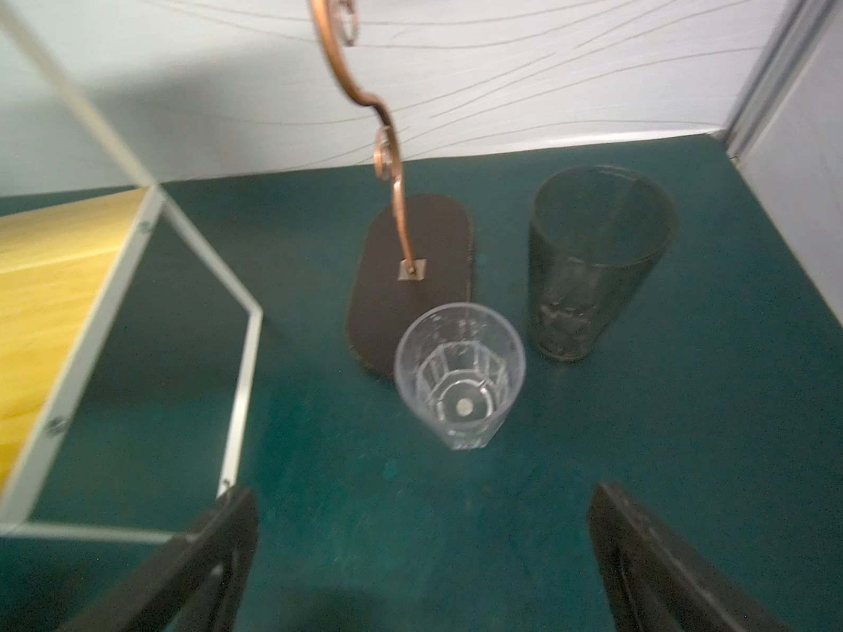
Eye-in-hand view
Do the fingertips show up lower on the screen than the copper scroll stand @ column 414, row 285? yes
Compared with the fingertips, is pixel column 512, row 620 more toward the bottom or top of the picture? bottom
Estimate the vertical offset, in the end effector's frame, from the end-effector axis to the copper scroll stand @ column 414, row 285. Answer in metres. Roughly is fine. down: 0.05 m
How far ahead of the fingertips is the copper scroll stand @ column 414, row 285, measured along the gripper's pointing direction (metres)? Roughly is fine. 0.27 m
